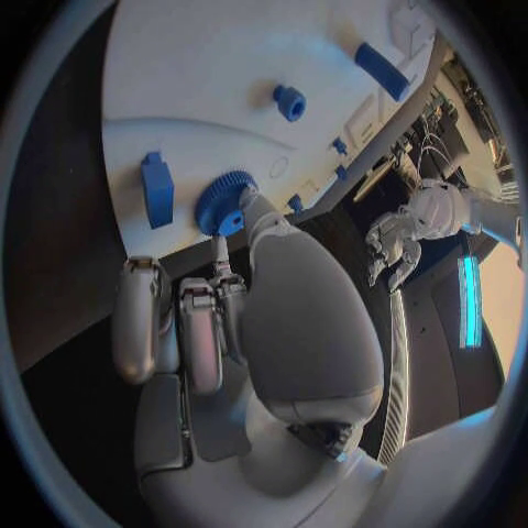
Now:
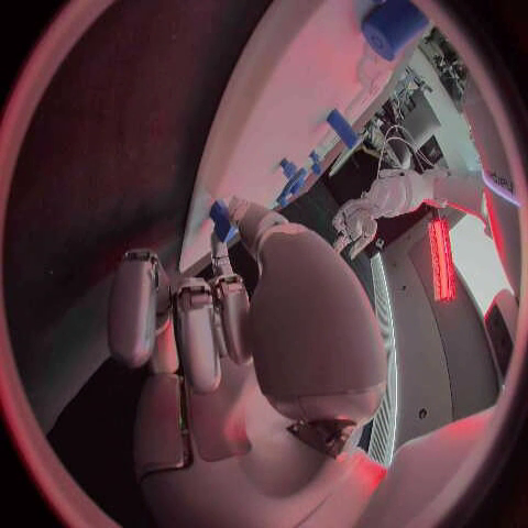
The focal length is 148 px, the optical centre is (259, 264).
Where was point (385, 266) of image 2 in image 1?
[405, 304]
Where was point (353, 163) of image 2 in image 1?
[379, 191]
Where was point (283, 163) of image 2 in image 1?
[282, 93]
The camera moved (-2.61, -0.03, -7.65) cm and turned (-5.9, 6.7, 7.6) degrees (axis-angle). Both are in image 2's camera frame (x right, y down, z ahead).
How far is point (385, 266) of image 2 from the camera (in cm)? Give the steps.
In image 1: (405, 304)
Lens distortion: too large to triangulate
Depth ≈ 189.9 cm
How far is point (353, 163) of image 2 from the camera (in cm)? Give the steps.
In image 1: (379, 191)
Lens distortion: too large to triangulate
Depth ≈ 189.8 cm
